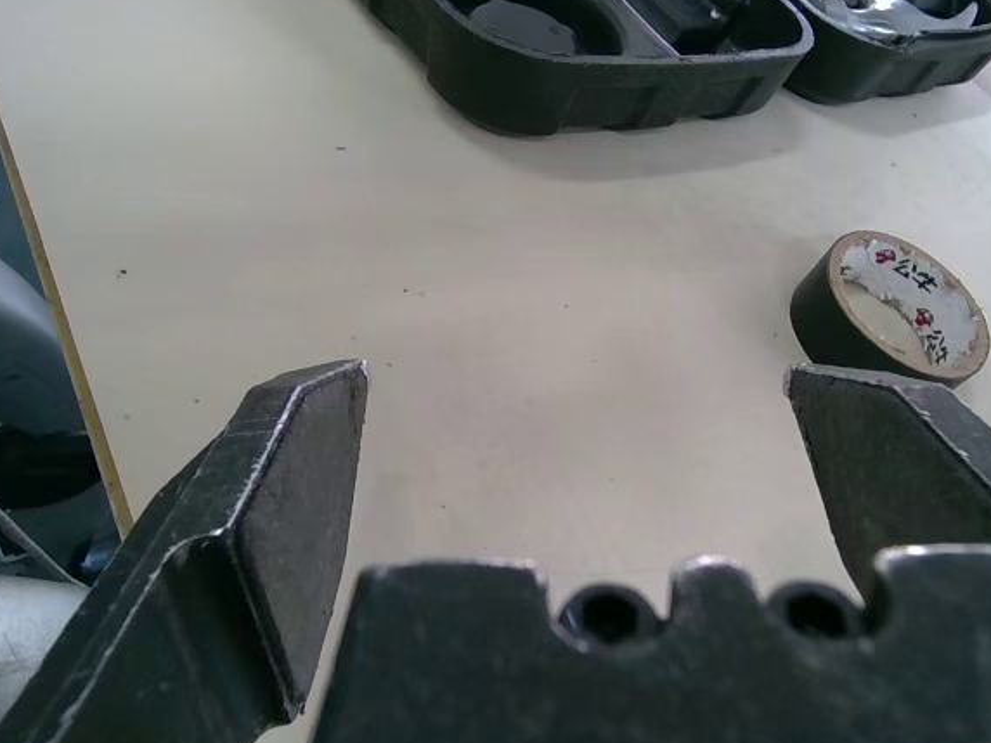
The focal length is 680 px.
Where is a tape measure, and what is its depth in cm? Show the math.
Position in the image: (879, 305)
Endpoints: (796, 289), (984, 321)
Size in pixels = sqrt((984 - 796)^2 + (321 - 289)^2) = 191 px
Real size: about 5.8 cm
Depth = focal length * real size / size in pixels = 680 * 5.8 / 191 = 20.6 cm
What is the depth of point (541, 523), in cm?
13.8
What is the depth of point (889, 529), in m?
0.077
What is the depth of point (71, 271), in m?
0.138
